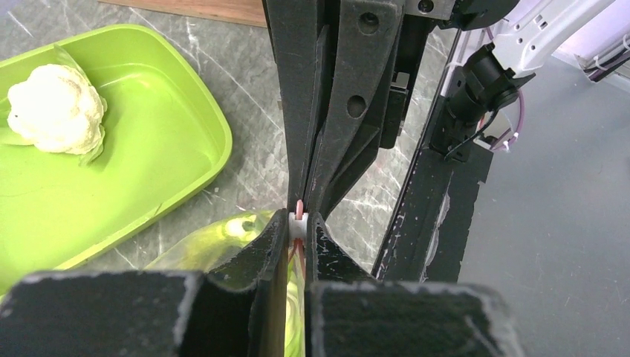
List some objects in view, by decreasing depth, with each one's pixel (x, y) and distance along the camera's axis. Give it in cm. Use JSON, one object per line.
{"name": "green plastic tray", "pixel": [167, 137], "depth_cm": 48.4}
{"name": "white cauliflower", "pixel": [56, 108], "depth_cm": 39.3}

